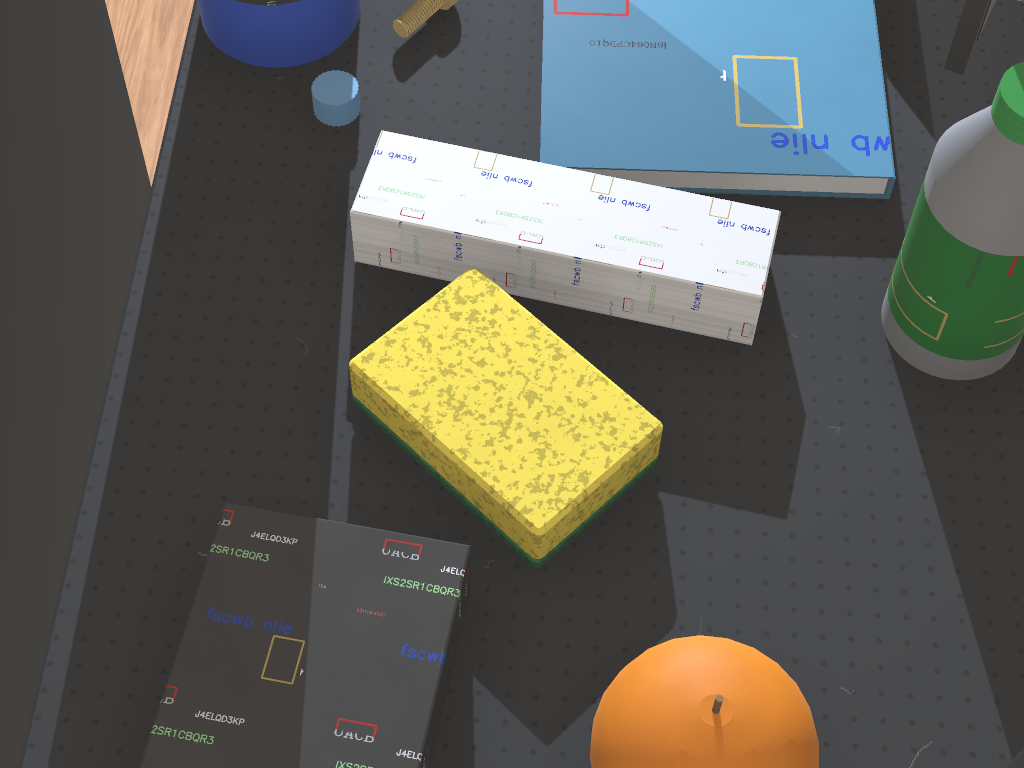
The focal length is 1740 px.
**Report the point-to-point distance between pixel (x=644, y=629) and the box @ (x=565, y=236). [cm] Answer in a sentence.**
The box @ (x=565, y=236) lies at a distance from pixel (x=644, y=629) of about 16.6 centimetres.

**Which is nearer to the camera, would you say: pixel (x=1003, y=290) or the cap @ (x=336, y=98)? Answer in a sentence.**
From the camera's viewpoint, the closer of pixel (x=1003, y=290) and the cap @ (x=336, y=98) is pixel (x=1003, y=290).

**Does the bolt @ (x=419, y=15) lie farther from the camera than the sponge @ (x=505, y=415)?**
yes

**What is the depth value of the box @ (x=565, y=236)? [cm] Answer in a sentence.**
The estimated depth of the box @ (x=565, y=236) from the camera is 71.4 centimetres.

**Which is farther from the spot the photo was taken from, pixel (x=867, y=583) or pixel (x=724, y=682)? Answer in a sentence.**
Of the two, pixel (x=867, y=583) and pixel (x=724, y=682), the farther is pixel (x=867, y=583).

